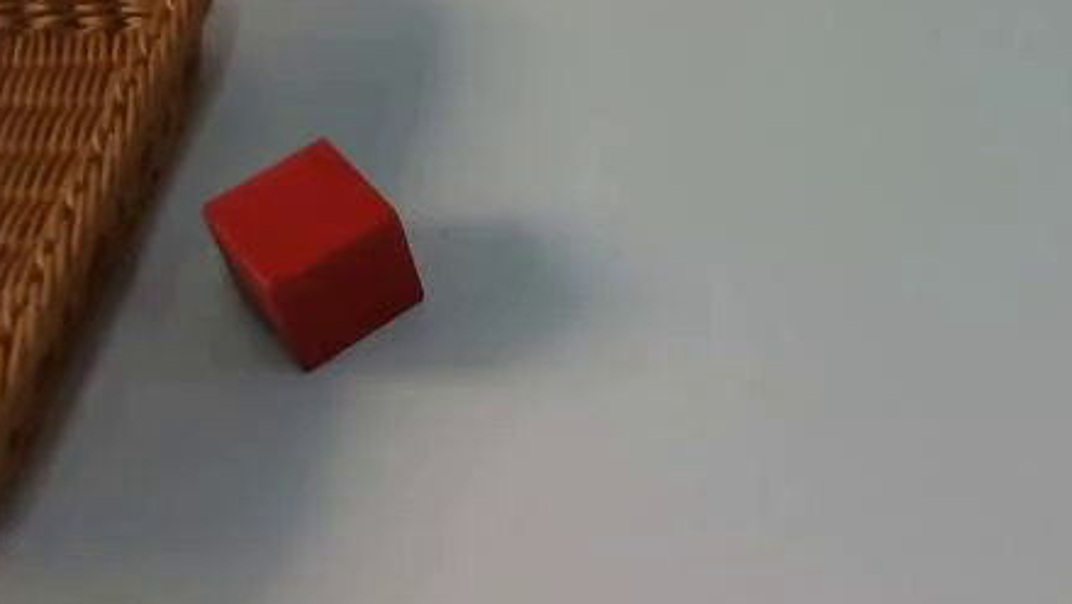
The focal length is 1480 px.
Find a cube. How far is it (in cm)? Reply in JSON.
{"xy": [315, 247], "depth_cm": 49.6}
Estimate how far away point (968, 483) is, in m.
0.477
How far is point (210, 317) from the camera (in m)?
0.541
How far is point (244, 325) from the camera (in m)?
0.538
